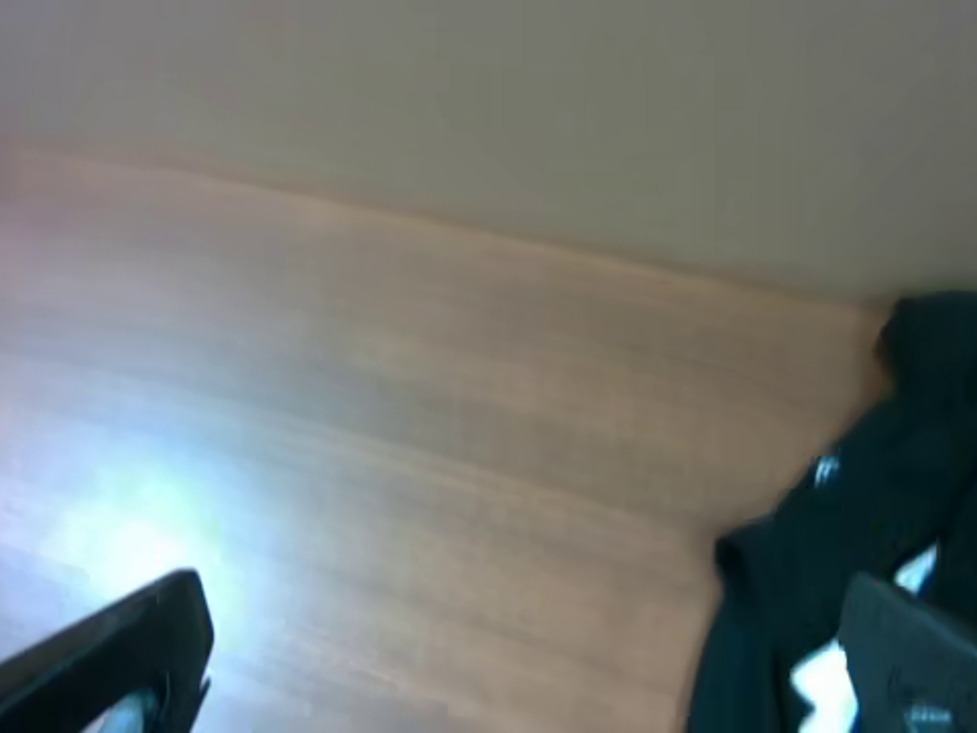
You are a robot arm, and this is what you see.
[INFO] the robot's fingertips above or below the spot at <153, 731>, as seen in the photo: Above
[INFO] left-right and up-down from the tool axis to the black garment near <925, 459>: Right 24.0 centimeters and down 15.4 centimeters
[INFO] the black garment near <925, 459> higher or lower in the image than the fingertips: Higher
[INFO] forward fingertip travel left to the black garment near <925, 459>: 28.0 centimeters
